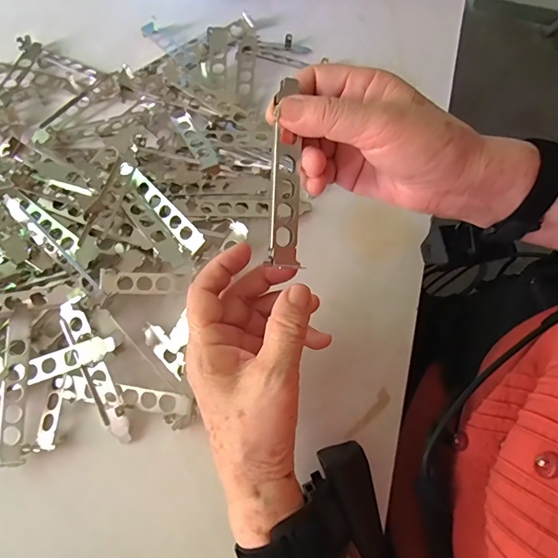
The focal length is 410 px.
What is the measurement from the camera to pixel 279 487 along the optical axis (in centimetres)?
24.0

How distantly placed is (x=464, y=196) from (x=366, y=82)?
97 millimetres

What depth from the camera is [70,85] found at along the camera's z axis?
0.444m

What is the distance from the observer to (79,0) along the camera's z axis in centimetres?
48.7

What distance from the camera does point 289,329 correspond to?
0.247 m

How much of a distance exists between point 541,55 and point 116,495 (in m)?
1.738

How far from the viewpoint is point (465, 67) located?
148.5 cm

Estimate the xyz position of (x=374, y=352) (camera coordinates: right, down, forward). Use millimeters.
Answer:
(81, 62, 349)

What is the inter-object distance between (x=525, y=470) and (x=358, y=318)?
170 millimetres

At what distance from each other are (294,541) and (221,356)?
11.2cm

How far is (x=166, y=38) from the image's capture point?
0.465 meters

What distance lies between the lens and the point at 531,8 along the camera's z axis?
1346 millimetres

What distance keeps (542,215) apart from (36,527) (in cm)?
42.7

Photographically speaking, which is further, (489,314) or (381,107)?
(489,314)

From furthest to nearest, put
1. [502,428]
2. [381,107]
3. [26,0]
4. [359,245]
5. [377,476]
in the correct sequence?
[26,0]
[359,245]
[377,476]
[502,428]
[381,107]

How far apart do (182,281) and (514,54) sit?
5.275ft

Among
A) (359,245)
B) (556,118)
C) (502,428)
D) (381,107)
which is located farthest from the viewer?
(556,118)

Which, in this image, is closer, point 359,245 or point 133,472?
point 133,472

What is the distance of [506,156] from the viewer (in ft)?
0.858

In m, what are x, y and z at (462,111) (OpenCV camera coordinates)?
(0.717, -0.653, 1.614)

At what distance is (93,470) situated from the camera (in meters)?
0.316

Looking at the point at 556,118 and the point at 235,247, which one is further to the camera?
the point at 556,118

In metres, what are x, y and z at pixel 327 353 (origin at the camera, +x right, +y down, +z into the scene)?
(0.041, 0.063, 0.350)
